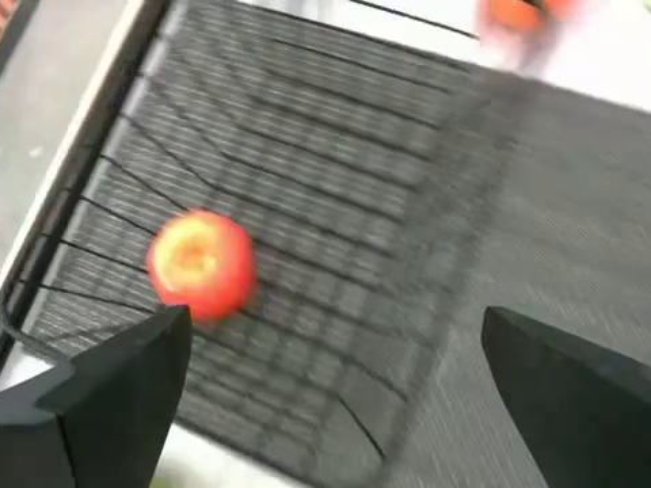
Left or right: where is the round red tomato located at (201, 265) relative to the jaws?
left

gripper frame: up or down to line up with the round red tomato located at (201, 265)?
down

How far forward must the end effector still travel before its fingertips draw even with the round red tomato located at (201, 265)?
165 mm

